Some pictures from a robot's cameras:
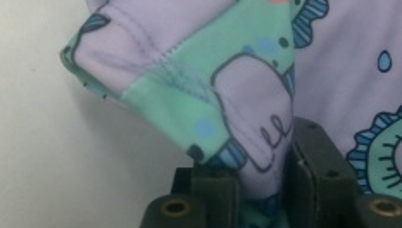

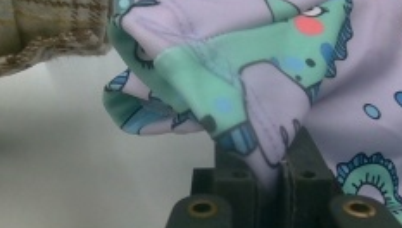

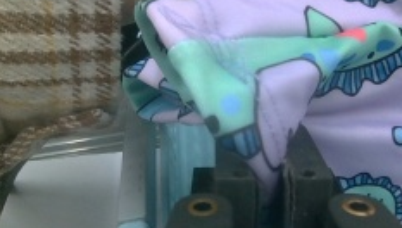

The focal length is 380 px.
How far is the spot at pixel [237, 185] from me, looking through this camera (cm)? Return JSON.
{"answer_cm": 8.1}
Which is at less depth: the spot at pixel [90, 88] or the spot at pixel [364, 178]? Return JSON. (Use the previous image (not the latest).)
{"answer": "spot at pixel [364, 178]"}
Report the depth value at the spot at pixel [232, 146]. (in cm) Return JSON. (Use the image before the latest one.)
{"answer_cm": 8.8}
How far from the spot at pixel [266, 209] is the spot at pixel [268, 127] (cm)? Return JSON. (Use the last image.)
{"answer_cm": 2.0}
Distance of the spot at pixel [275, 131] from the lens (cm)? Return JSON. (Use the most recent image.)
{"answer_cm": 9.2}
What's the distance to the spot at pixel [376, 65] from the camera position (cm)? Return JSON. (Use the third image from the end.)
{"answer_cm": 9.0}
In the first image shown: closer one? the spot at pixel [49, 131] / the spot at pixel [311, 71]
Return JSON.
{"answer": "spot at pixel [311, 71]"}
